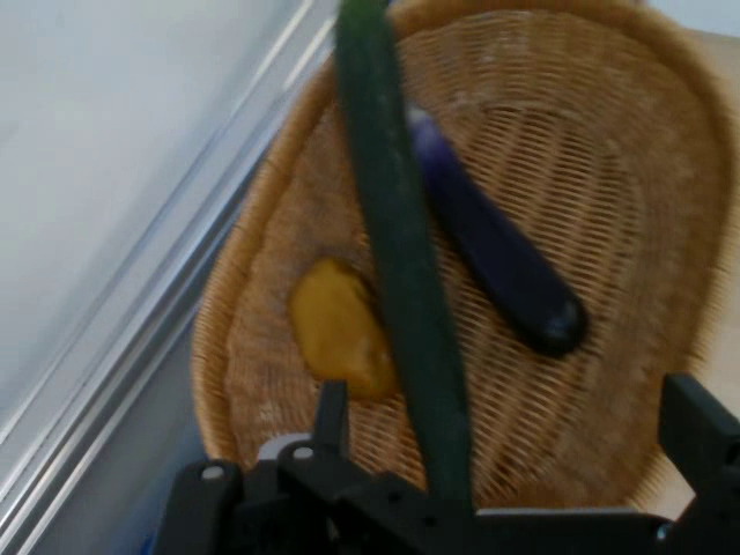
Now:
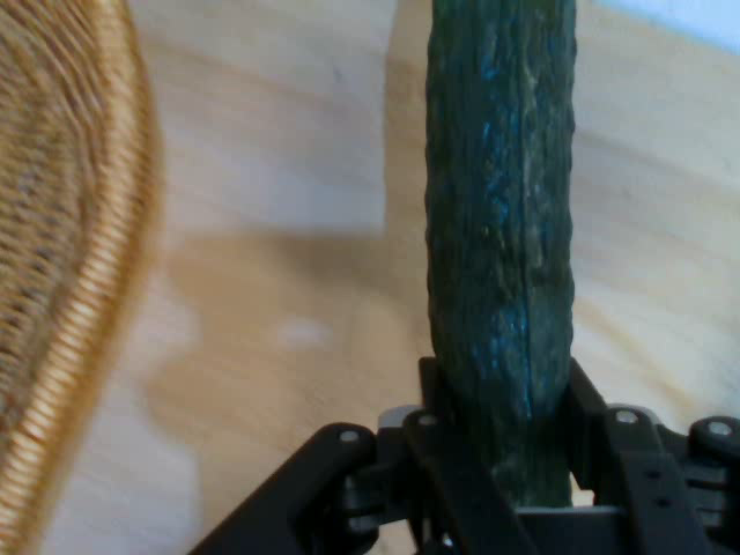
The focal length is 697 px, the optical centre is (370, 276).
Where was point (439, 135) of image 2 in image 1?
out of view
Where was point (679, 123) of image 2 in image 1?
out of view
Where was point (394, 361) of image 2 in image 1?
out of view
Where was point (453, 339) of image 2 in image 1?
out of view
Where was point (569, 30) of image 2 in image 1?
out of view
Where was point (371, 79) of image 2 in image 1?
out of view
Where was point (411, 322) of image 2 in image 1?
out of view
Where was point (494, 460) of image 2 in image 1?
out of view
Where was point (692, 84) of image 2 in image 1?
out of view
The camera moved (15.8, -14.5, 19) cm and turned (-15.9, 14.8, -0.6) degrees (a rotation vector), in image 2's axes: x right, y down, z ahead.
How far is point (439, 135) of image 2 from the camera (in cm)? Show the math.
Same point in image 1: out of view, so can't triangulate
Estimated depth ~ 15.4 cm
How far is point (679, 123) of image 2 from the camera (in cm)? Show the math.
Same point in image 1: out of view, so can't triangulate
Estimated depth ~ 25.3 cm
